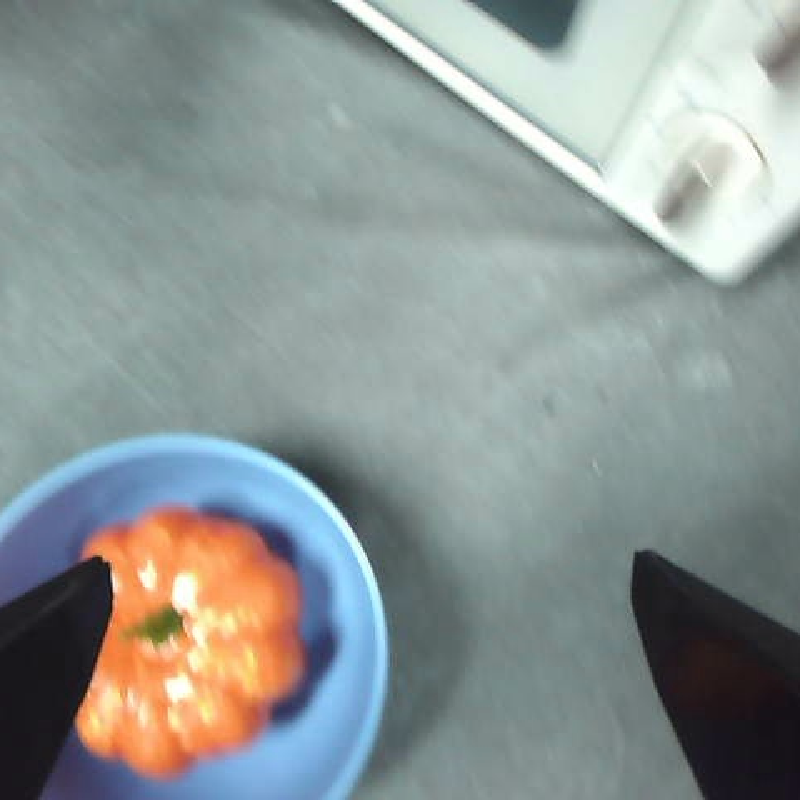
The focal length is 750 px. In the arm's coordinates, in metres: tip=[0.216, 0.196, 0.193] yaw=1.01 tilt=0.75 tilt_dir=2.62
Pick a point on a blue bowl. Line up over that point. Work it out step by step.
Blue bowl: pixel (312, 754)
Spot straight below the gripper: (384, 632)
Error right in the image ≈ -0.023 m
Error up in the image ≈ -0.036 m
Image right, in the arm's axes = (cos(yaw), sin(yaw)) = (cos(1.01), sin(1.01)) = (0.532, 0.847)
Image up, in the arm's axes = (-sin(yaw), cos(yaw)) = (-0.847, 0.532)
Move = error right * image right + error up * image up = -0.023 * (0.532, 0.847) + (-0.036) * (-0.847, 0.532) = (0.018, -0.039) m
New position = tip + move = (0.216, 0.196) + (0.018, -0.039) = (0.234, 0.157) m
Distance to move = sqrt(0.018^2 + (-0.039)^2) = 0.043 m
Already lined up (within 0.02 m)? 0.043 >= 0.02, so no
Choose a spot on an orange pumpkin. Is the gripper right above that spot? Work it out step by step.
Orange pumpkin: pixel (200, 650)
Spot straight below the gripper: (384, 632)
Error right in the image ≈ -0.055 m
Error up in the image ≈ -0.006 m
Image right, in the arm's axes = (cos(yaw), sin(yaw)) = (cos(1.01), sin(1.01)) = (0.532, 0.847)
Image up, in the arm's axes = (-sin(yaw), cos(yaw)) = (-0.847, 0.532)
Move = error right * image right + error up * image up = -0.055 * (0.532, 0.847) + (-0.006) * (-0.847, 0.532) = (-0.024, -0.050) m
New position = tip + move = (0.216, 0.196) + (-0.024, -0.050) = (0.192, 0.146) m
Distance to move = sqrt((-0.024)^2 + (-0.050)^2) = 0.055 m
Lined up (within 0.02 m)? 0.055 >= 0.02, so no
